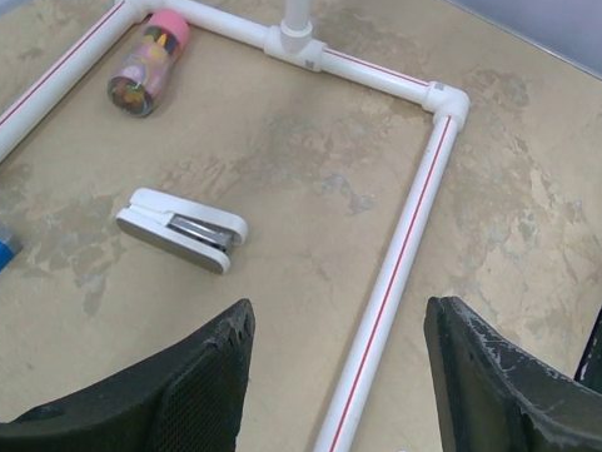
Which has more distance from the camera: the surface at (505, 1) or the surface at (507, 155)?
surface at (505, 1)
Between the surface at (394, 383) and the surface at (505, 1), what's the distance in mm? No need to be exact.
551
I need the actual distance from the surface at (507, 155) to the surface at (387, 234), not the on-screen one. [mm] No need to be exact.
173
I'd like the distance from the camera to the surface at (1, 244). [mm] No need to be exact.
462
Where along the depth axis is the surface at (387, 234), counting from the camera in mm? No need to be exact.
502
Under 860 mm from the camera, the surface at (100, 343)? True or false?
true
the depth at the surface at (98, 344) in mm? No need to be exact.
442
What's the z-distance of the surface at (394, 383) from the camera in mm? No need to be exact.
430
